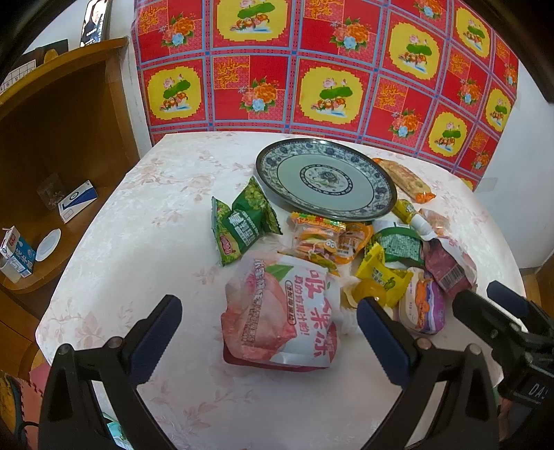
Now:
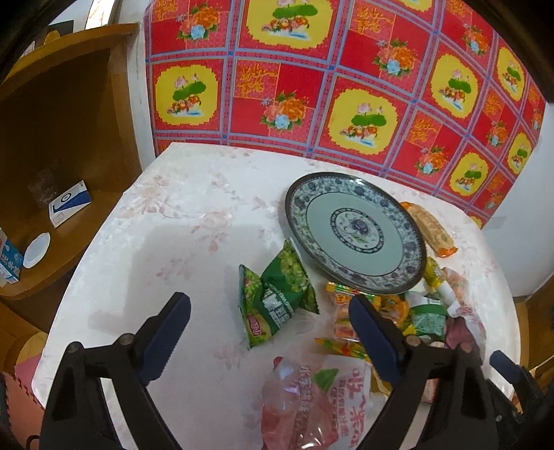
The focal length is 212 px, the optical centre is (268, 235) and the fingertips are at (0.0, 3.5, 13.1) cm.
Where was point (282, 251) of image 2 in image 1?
[247, 185]
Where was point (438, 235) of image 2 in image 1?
[411, 182]
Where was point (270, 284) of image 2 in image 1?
[237, 209]
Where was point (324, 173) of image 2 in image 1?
[295, 139]
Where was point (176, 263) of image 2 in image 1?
[167, 213]
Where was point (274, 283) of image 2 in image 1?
[240, 208]
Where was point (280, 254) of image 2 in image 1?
[246, 188]
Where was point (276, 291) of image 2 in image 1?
[240, 211]
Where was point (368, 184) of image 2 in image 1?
[338, 145]
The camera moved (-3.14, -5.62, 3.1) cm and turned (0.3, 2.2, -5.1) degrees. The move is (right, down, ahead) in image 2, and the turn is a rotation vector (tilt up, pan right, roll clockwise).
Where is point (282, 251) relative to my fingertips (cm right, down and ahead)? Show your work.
Match in image 1: (247, 185)
Lens distortion: small
Without the rotation = (247, 185) rotated by (-0.3, -2.2, 5.1) degrees = (243, 184)
Shift in y = 184 - 251 = -67 px
Pixels from centre = 184 - 235 = -51 px
Depth = (focal length * move down - pixels from centre * move ahead) / shift = (212 * (-5.62) - (-51) * 3.1) / (-67) = (-1191.44 - (-158.1)) / (-67) = -1033.34 / (-67) = 15.4 cm
Right of the camera = (x - centre x) * depth / focal length = (282 - 268) * 15.4 / 212 = 1.0 cm
Down from the camera = (y - centre y) * depth / focal length = (251 - 235) * 15.4 / 212 = 1.2 cm
From the fingertips = (right, down, depth) - fingertips = (1.0, 1.2, 15.4) - (0.0, 3.5, 13.1) = (1.0, -2.3, 2.3) cm
Between the fingers? no
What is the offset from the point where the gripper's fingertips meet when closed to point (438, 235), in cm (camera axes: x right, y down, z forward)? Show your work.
Match in image 1: (411, 182)
Lens distortion: too large to triangulate
Depth by eye: about 21.9 cm
Right of the camera: about 23.0 cm
Down from the camera: about 0.0 cm
From the fingertips = (right, down, depth) - fingertips = (23.0, 0.0, 21.9) - (0.0, 3.5, 13.1) = (23.0, -3.5, 8.8) cm
Between the fingers? no
